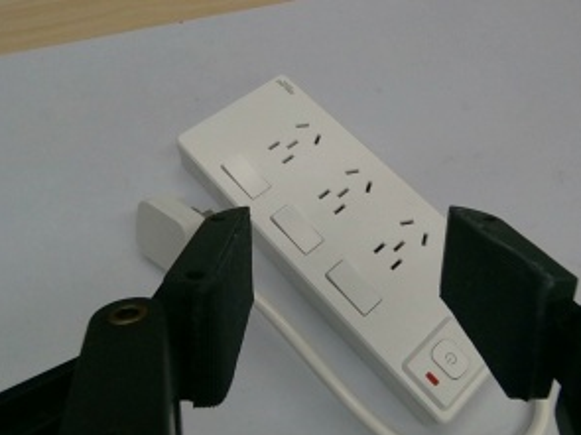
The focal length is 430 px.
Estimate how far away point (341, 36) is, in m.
0.336
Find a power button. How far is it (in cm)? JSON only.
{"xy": [450, 359], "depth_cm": 20.8}
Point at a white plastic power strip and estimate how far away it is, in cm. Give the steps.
Position in the image: (349, 229)
Edges: (235, 104), (483, 376)
Size in the image = sqrt((483 - 235)^2 + (376 - 104)^2) = 368 px
Real size: about 20.9 cm
Depth = focal length * real size / size in the image = 430 * 20.9 / 368 = 24.4 cm
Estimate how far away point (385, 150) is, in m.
0.291
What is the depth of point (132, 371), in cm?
6.0
